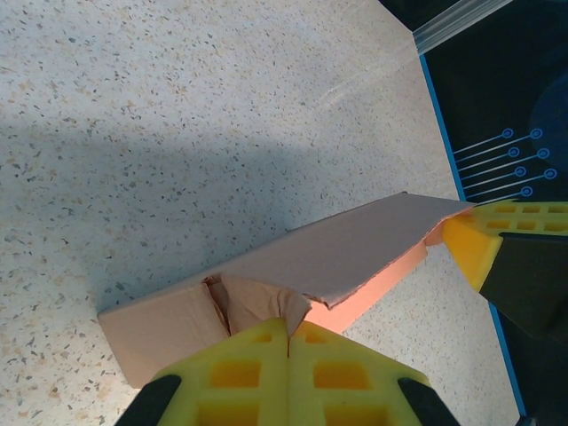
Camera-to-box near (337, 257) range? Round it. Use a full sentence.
In this image, the depth of the box near (337, 257) is roughly 0.11 m.
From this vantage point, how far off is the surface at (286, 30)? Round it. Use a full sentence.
From the lens, the surface at (286, 30) is about 0.36 m away.
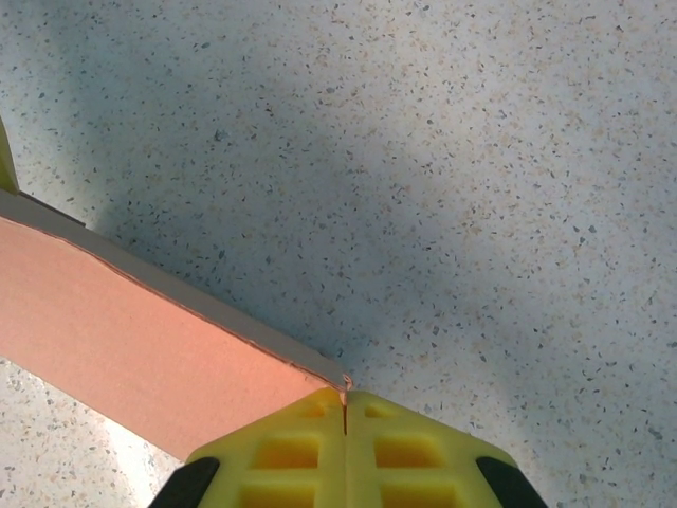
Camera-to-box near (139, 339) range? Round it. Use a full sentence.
In this image, the depth of the box near (139, 339) is roughly 0.12 m.
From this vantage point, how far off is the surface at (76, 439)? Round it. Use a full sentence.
From the lens, the surface at (76, 439) is about 0.21 m away.
